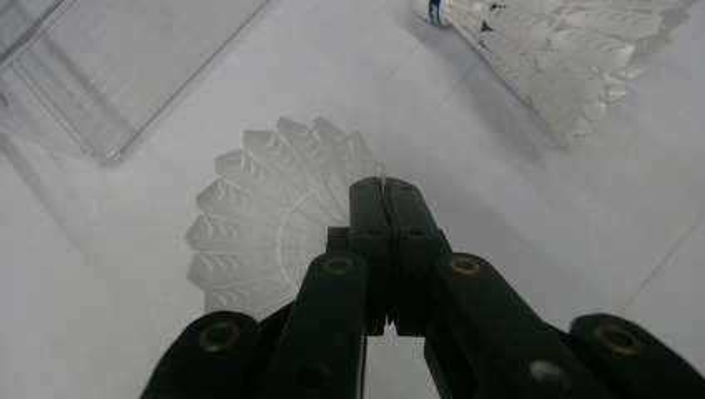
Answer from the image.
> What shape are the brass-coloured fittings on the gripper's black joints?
round, like rings
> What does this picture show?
A black gripper reaches over a white surface with two white shuttlecocks and a clear plastic container on it.
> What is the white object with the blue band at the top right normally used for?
playing badminton
> How far is the point at <87, 241> from where the picture was taken?
Approx. 19.9 cm.
> camera to the spot @ <266, 208> distance pls
Approx. 16.3 cm.
> Range to the point at <626, 120>?
Approx. 16.9 cm.
> depth from camera for the point at <444, 197>
Approx. 17.5 cm.
